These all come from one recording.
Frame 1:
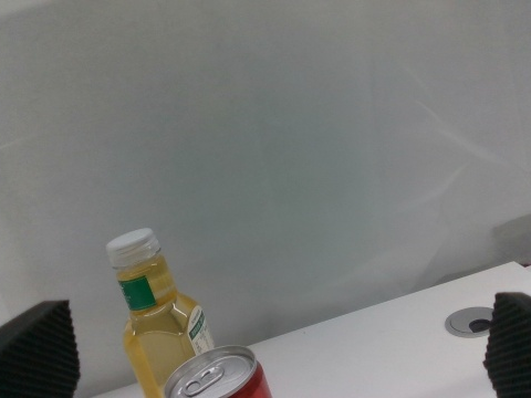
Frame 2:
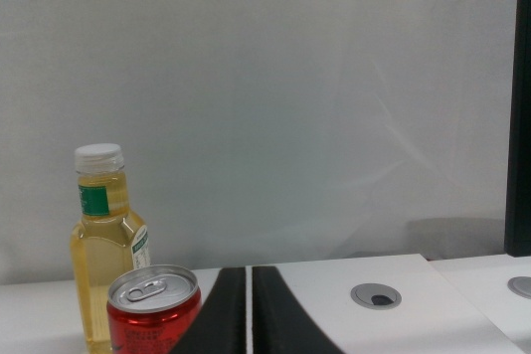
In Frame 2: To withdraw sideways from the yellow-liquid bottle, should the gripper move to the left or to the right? Right.
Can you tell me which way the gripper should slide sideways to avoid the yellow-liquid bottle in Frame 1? Right.
